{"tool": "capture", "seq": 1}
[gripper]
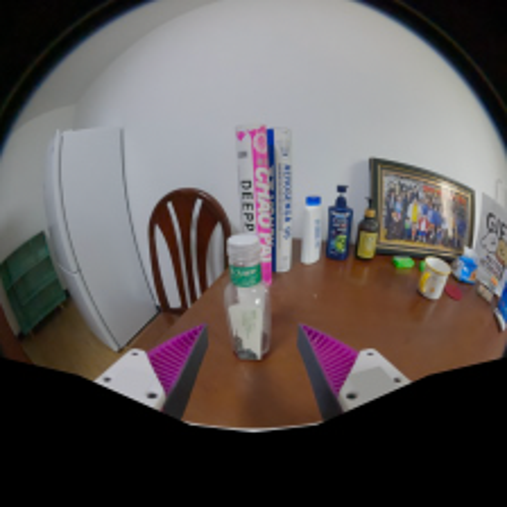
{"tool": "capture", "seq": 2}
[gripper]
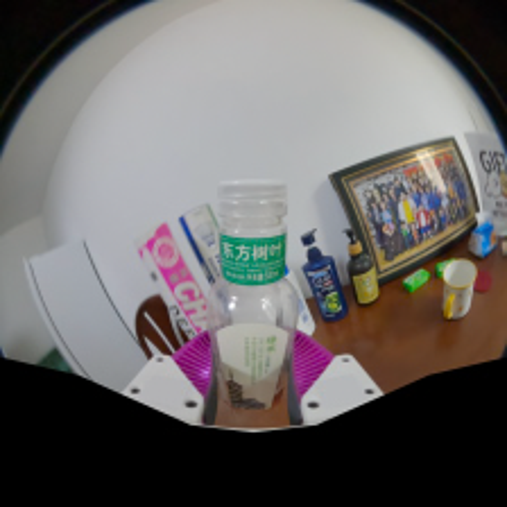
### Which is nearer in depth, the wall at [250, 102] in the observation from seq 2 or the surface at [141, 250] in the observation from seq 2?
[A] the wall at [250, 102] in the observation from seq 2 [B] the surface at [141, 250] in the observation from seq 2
B

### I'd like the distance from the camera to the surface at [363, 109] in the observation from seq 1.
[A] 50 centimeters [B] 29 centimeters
A

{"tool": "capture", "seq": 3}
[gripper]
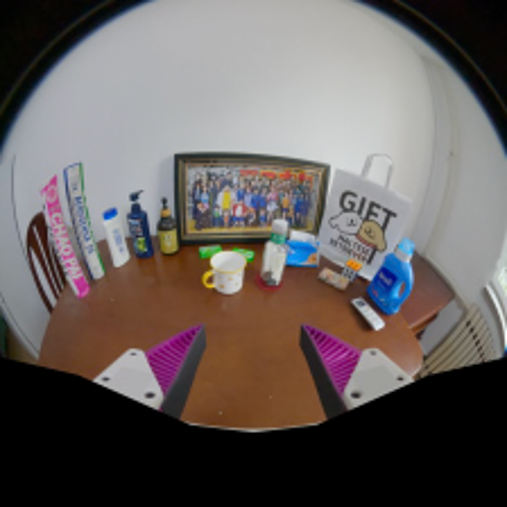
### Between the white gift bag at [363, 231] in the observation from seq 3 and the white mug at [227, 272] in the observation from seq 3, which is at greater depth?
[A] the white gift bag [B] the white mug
A

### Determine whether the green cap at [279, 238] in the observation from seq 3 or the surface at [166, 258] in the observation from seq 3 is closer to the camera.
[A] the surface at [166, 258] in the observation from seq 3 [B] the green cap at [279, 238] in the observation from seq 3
B

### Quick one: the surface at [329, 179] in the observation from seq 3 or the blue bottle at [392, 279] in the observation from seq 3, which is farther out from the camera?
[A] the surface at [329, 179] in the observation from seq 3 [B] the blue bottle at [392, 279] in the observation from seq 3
A

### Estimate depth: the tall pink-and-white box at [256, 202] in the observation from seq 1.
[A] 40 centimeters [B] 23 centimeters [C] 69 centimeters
A

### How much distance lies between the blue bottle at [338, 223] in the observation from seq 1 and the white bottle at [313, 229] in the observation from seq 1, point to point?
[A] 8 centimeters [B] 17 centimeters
A

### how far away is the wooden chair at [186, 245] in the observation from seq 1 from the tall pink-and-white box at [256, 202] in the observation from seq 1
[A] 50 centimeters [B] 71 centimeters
A

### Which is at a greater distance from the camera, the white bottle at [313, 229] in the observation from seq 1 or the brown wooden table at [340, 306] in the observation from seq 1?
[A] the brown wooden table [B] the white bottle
B

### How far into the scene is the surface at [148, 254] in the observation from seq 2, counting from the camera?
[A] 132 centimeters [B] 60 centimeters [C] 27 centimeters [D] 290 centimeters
C

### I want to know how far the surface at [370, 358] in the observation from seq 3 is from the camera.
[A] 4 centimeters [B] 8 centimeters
B

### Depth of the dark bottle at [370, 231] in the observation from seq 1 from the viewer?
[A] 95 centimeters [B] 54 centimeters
B

